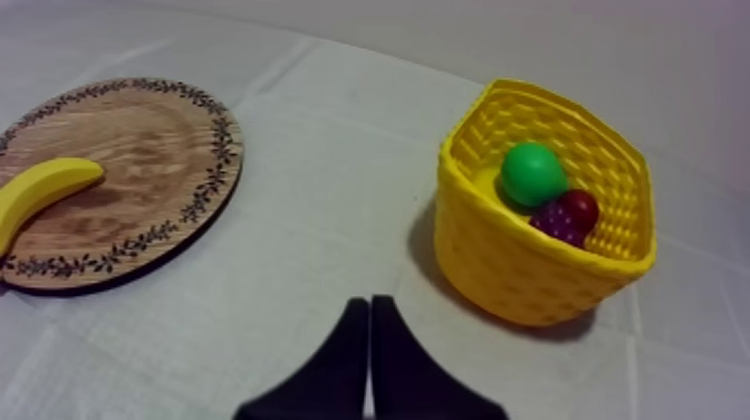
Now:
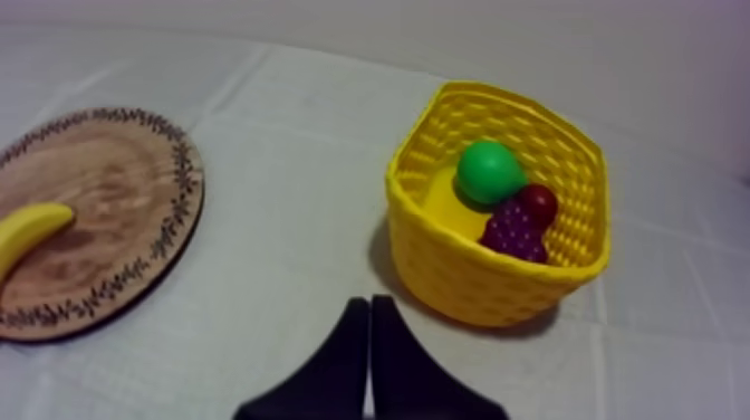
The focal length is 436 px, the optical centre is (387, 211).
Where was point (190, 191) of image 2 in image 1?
[227, 162]
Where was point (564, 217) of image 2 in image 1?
[604, 224]
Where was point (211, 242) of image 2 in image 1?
[244, 215]
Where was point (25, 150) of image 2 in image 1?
[59, 109]
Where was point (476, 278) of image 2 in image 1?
[523, 265]
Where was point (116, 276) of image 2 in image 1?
[141, 236]
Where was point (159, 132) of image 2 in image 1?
[199, 105]
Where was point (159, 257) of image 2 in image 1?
[188, 221]
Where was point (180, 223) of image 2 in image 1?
[214, 191]
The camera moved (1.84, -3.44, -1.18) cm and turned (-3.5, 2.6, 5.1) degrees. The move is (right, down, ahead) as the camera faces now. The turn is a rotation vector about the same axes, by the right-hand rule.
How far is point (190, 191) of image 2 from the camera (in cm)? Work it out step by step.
Same point in image 1: (227, 162)
Lens distortion: too large to triangulate
Estimated depth ~ 38.0 cm
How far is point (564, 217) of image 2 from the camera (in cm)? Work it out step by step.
Same point in image 1: (604, 224)
Lens distortion: too large to triangulate
Estimated depth ~ 40.4 cm
